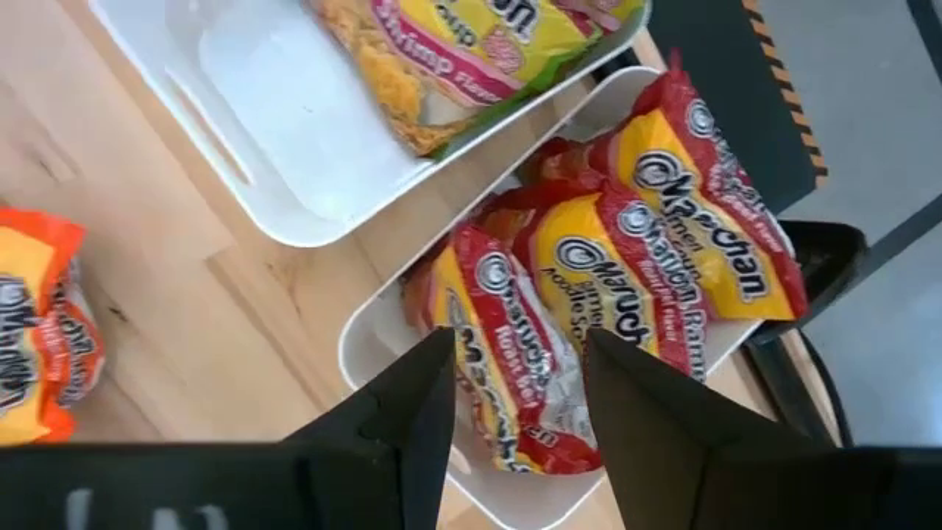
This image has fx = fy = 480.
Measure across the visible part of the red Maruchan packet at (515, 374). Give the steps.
Actual span ≈ 10.9 cm
Opposite edges: (442, 251), (573, 473)
Span in pixels = √((573 - 442)² + (473 - 251)²) = 258 px
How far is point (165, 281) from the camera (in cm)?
25.7
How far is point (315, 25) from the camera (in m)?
0.250
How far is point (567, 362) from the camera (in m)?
0.197
